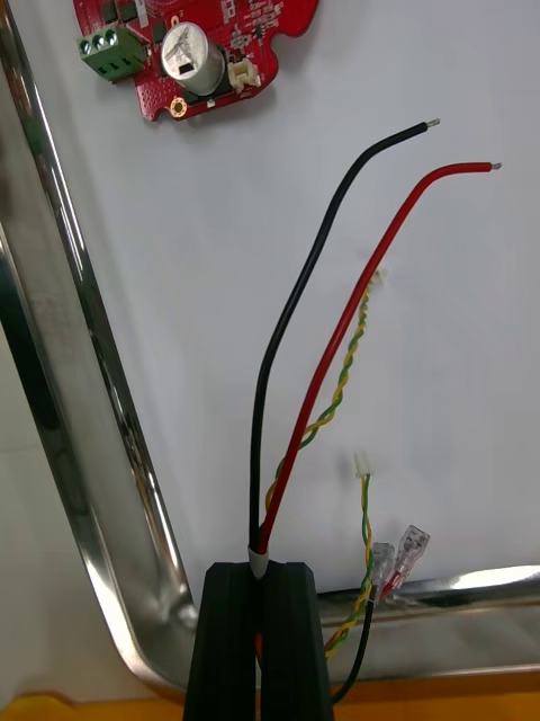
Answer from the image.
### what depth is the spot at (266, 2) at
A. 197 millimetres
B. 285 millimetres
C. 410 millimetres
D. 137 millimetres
D

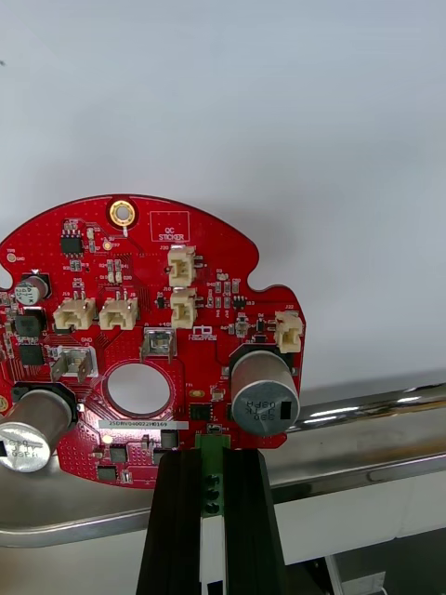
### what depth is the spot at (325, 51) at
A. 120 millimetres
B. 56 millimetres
A

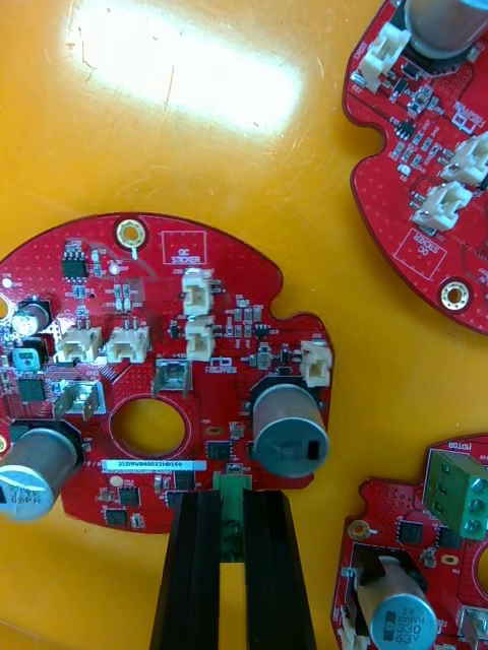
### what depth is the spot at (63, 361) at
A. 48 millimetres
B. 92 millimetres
B

